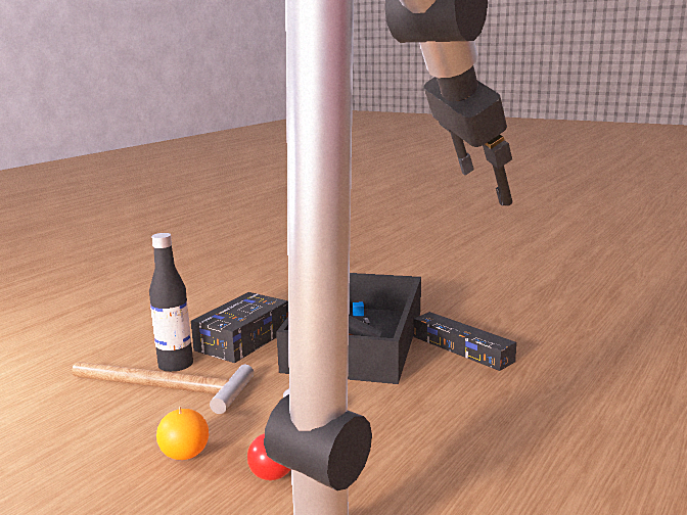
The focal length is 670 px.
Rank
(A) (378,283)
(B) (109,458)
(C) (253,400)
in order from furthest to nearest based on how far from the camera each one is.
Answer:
1. (A) (378,283)
2. (C) (253,400)
3. (B) (109,458)

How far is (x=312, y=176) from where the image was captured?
22.22 inches

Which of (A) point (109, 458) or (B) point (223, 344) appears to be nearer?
(A) point (109, 458)

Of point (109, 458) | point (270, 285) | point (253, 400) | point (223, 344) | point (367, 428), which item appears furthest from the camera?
point (270, 285)

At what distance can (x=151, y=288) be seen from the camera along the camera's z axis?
109.5 cm

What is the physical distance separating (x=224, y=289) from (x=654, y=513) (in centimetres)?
97.3

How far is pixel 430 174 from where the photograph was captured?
2.66 meters

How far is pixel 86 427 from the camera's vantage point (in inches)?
38.17

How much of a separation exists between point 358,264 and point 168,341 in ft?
2.08

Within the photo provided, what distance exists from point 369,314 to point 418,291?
0.11 metres

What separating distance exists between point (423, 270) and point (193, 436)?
839mm

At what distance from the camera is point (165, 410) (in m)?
1.01

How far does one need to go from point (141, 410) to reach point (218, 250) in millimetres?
796

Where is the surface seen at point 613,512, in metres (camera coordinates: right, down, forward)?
(0.311, 0.293, 0.781)

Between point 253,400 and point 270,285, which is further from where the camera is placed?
point 270,285

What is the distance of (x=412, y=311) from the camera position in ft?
3.98

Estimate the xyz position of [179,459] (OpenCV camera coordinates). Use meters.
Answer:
(-0.215, 0.264, 0.876)

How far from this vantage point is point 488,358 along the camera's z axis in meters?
1.12

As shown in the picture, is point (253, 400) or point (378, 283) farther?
point (378, 283)

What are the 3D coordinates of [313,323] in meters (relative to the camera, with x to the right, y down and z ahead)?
(-0.027, 0.059, 0.600)

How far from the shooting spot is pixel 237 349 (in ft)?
3.78

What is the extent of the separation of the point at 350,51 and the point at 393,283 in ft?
2.68

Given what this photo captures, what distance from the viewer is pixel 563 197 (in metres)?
2.23
